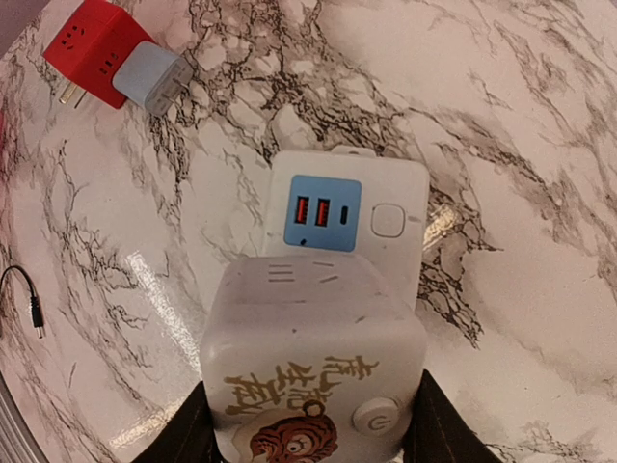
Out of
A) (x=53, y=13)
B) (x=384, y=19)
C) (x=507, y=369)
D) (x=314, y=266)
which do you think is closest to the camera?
(x=314, y=266)

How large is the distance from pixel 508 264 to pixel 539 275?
0.077ft

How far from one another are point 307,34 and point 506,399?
0.269m

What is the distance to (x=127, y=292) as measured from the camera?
20.3cm

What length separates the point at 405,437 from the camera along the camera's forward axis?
3.11 inches

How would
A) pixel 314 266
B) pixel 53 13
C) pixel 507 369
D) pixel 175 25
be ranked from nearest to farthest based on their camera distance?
pixel 314 266, pixel 507 369, pixel 175 25, pixel 53 13

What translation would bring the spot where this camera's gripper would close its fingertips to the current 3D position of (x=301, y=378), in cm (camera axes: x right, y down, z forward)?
(-0.1, -1.8, -2.4)

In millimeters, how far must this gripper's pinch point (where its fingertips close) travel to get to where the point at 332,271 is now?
41

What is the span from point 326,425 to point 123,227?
0.193 metres

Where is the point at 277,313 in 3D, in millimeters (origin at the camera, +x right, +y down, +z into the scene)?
(-6, 20, 76)

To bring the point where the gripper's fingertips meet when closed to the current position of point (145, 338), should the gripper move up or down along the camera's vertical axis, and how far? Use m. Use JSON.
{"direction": "down", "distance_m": 0.021}

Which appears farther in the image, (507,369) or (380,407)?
(507,369)

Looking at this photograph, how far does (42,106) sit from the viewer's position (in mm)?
241

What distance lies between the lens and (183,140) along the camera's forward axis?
20.7 centimetres

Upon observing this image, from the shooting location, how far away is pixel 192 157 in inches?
8.03

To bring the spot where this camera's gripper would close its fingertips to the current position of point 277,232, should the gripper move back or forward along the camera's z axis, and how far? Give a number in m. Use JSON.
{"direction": "forward", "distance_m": 0.066}

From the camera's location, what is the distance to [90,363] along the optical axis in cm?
20.5

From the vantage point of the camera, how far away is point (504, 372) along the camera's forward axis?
160 mm

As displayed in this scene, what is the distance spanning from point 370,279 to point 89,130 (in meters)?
0.249

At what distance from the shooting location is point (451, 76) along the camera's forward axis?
0.597 ft

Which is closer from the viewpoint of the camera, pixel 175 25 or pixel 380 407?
pixel 380 407

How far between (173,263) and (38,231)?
0.149m

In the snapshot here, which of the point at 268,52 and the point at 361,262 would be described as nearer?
the point at 361,262

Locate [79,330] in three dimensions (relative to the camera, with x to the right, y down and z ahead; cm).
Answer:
(-17.0, 7.7, 20.8)

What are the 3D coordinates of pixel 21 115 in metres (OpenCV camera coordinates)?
(-0.290, -0.118, 0.247)

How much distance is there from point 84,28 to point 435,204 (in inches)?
10.07

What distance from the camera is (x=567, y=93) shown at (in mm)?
167
